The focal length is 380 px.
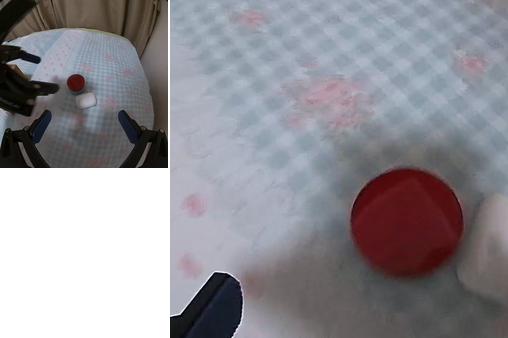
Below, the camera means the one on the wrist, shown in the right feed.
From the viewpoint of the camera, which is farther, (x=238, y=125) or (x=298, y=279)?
(x=238, y=125)

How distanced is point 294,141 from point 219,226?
7.0cm

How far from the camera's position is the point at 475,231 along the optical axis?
0.198m

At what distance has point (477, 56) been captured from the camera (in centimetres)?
25.1

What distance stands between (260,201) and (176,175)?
0.064 metres

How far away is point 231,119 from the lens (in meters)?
0.249

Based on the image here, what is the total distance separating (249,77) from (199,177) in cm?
7.9

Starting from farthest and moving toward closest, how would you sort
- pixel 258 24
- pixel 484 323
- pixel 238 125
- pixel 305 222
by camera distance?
pixel 258 24 → pixel 238 125 → pixel 305 222 → pixel 484 323

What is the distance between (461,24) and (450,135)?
100mm

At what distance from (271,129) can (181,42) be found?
0.126 m

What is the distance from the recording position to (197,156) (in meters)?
0.241

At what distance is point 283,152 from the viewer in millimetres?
235

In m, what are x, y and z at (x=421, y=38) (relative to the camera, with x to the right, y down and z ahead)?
(0.058, -0.095, 0.261)

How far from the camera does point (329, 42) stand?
26.7 centimetres

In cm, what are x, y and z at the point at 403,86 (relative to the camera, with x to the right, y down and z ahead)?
(4.2, -5.5, 24.6)

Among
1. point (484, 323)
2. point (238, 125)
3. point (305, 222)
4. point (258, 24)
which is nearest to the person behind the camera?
point (484, 323)

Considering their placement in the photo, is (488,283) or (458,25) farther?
(458,25)

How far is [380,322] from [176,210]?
14.1 cm

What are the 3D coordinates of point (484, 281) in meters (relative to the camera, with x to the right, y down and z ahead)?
(0.077, 0.060, 0.187)

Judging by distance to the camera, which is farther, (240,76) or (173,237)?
(240,76)

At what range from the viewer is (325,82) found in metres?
0.253

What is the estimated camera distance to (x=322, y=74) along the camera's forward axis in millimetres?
256

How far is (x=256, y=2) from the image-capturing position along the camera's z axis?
293 millimetres
